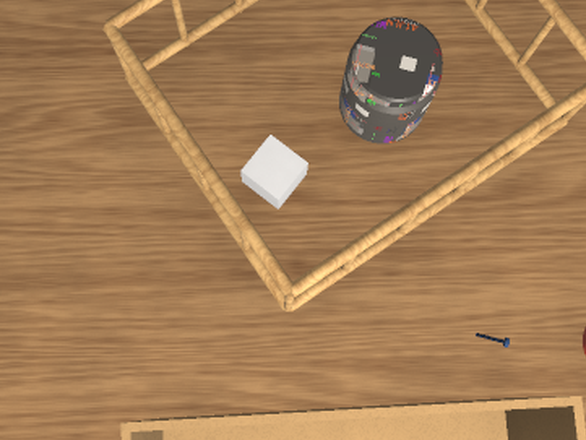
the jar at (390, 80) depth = 66.1 cm
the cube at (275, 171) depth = 71.9 cm
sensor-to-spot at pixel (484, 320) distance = 73.8 cm
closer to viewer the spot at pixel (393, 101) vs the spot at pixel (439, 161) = the spot at pixel (393, 101)
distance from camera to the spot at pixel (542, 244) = 74.9 cm
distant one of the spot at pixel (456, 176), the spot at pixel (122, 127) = the spot at pixel (122, 127)
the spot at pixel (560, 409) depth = 58.4 cm
